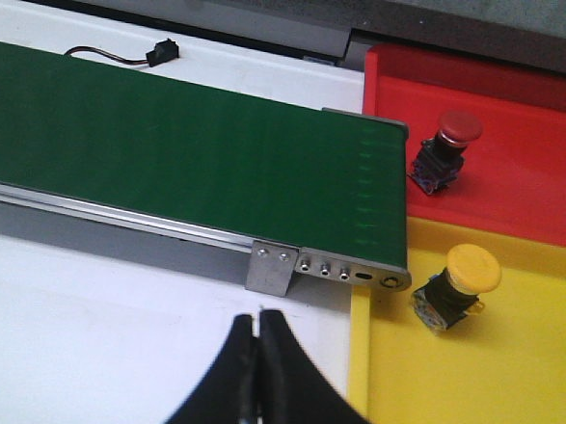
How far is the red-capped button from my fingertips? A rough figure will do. 36 cm.
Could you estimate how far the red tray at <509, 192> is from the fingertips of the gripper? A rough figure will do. 44 cm.
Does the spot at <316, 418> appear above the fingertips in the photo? No.
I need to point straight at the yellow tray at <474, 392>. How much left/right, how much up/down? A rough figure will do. Right 16 cm and down 17 cm.
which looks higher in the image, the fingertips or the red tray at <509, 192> The red tray at <509, 192>.
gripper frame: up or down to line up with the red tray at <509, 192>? Down.
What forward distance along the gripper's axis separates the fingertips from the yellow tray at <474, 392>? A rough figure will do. 19 cm.
